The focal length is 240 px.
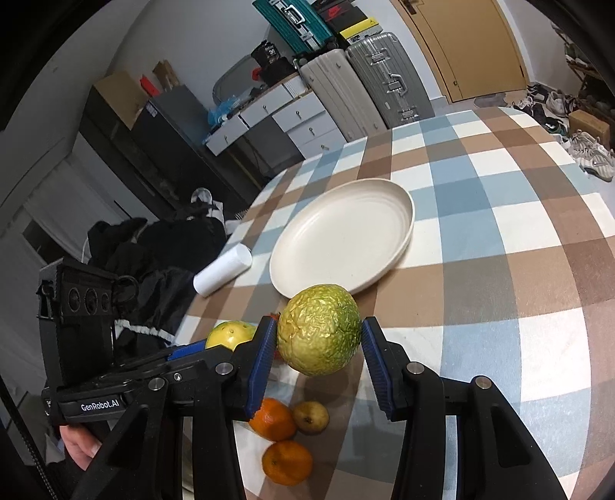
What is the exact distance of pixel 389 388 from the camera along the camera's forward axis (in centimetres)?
6.6

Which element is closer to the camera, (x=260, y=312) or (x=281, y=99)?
(x=260, y=312)

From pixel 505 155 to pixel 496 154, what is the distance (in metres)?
0.01

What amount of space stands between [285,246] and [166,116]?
1988 mm

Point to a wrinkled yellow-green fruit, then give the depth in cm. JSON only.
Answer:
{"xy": [319, 335], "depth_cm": 9.8}

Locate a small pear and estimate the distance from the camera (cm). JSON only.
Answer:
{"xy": [311, 417], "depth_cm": 15.6}

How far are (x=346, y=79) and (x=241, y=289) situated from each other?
1426mm

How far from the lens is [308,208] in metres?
0.36

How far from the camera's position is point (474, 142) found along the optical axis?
0.28 meters

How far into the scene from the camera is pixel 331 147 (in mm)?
1543

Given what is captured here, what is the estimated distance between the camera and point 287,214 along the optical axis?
451mm

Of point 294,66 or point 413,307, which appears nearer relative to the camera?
point 413,307

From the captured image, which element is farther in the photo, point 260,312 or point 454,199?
point 260,312

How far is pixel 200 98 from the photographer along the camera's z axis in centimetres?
164.0

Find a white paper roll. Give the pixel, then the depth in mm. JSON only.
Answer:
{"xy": [223, 269], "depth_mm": 389}

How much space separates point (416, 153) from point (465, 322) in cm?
30.5

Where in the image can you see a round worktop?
[538, 239]

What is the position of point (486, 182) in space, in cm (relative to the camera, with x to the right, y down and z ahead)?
(20.8, -10.4, 22.4)

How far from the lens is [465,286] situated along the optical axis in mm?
177

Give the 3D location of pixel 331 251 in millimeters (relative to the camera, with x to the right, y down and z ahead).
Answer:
(16, -19, 300)

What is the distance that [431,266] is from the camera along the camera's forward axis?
209 mm
